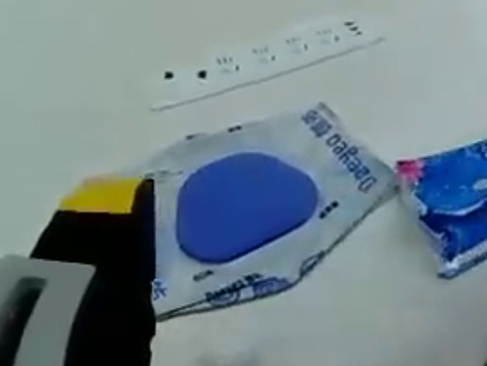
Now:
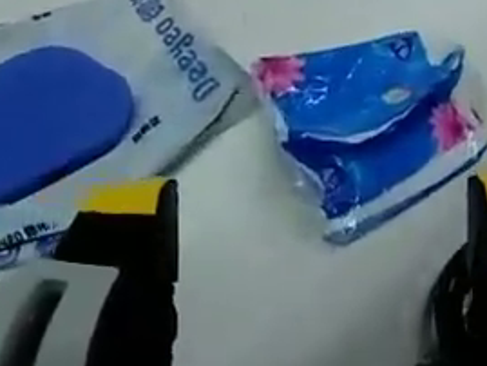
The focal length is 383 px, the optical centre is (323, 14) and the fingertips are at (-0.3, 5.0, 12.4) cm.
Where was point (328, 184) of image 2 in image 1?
[442, 241]
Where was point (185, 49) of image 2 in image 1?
[352, 157]
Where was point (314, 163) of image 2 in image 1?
[437, 229]
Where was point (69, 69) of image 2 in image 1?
[265, 169]
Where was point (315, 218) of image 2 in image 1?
[434, 263]
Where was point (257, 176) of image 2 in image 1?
[398, 238]
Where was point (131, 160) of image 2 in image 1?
[319, 231]
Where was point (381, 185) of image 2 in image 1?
[473, 241]
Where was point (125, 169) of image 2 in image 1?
[315, 236]
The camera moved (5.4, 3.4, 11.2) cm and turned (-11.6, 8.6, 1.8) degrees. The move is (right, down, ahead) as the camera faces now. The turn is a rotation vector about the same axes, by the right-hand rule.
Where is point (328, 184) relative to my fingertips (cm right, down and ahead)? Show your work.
Match in image 1: (442, 241)
Lens distortion: too large to triangulate
Estimated depth ≈ 17.3 cm
Right of the camera ≈ 0.2 cm
Down from the camera ≈ 8.2 cm
From the fingertips = (right, down, depth) − fingertips = (0.2, 8.2, 17.3) − (-0.3, 5.0, 12.4) = (0.5, 3.2, 4.9) cm
Would the fingertips close on that exact spot? no
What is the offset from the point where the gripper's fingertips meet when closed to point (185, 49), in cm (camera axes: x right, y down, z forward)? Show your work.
Match in image 1: (352, 157)
Lens distortion: too large to triangulate
Estimated depth ≈ 19.8 cm
Right of the camera ≈ -7.5 cm
Down from the camera ≈ 1.9 cm
From the fingertips = (right, down, depth) − fingertips = (-7.5, 1.9, 19.8) − (-0.3, 5.0, 12.4) = (-7.2, -3.1, 7.4) cm
Would the fingertips close on that exact spot? no
